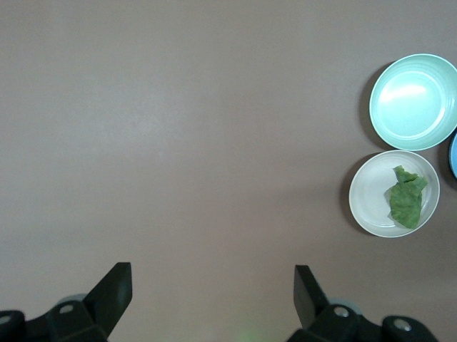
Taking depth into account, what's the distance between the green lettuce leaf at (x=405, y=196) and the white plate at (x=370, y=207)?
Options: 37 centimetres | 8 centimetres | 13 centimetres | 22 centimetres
8 centimetres
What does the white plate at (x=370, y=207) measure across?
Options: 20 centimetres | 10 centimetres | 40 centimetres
20 centimetres
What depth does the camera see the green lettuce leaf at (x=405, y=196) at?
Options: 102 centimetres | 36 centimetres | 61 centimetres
61 centimetres
